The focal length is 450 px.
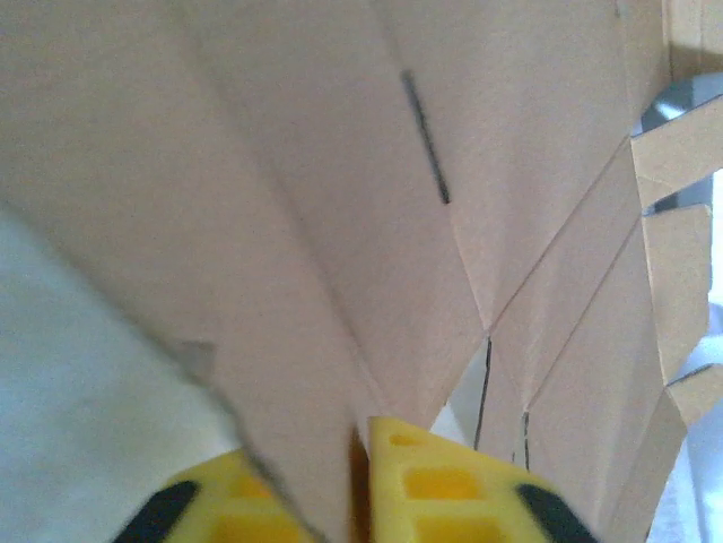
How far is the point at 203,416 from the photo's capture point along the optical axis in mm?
97

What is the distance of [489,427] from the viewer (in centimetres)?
17.2

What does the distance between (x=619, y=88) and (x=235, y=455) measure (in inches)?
9.41

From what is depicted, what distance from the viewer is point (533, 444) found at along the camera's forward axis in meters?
0.197

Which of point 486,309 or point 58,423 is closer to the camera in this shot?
point 58,423

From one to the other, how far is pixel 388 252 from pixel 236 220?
0.046m

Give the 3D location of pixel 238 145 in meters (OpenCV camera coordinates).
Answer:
(-0.023, -0.026, 0.089)

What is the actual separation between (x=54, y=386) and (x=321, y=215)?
0.207 feet

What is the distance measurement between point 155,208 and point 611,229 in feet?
0.733

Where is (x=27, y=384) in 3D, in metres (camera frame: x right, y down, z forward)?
(-0.056, 0.019, 0.076)

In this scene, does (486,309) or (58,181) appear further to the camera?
(486,309)

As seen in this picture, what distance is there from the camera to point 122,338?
0.281 ft

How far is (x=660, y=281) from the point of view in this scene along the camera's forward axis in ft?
0.855

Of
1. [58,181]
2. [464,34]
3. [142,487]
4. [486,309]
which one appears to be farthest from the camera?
[486,309]

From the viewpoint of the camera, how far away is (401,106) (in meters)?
0.120

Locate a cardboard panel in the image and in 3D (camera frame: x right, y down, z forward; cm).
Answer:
[338, 169], at (-0.4, -2.6, 10.8)

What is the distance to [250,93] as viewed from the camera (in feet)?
0.296

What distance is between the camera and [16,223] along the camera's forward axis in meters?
0.071
